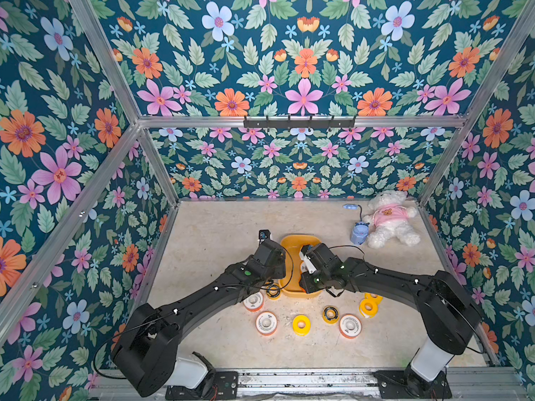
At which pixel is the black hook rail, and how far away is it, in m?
(266, 124), 0.937 m
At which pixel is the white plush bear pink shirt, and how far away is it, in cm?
(389, 216), 105.1 cm
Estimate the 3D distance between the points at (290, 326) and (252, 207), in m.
0.565
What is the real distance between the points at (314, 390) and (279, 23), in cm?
104.2
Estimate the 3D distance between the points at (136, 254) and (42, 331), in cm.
39.9
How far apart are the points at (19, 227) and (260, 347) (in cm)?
67.7
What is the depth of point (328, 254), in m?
0.711
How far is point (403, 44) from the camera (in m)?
0.773
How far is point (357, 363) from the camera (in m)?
0.796
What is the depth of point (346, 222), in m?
1.146
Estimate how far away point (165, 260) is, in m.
1.032
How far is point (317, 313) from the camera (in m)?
0.888
